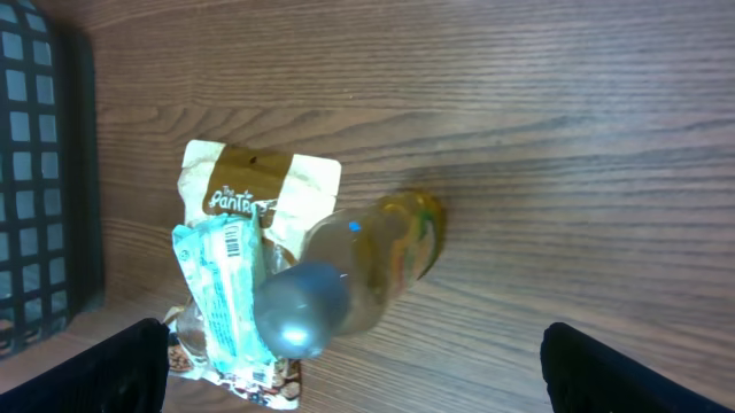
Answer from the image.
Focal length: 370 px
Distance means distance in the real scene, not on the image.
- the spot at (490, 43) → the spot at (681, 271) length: 0.178 m
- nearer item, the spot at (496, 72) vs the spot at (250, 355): The spot at (496, 72)
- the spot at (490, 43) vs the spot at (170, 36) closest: The spot at (490, 43)
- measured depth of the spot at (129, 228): 0.409 m
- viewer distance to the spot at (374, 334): 0.300 m
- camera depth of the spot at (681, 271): 0.213 m
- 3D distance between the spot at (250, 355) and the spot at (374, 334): 0.097 m
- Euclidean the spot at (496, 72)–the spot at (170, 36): 0.302 m
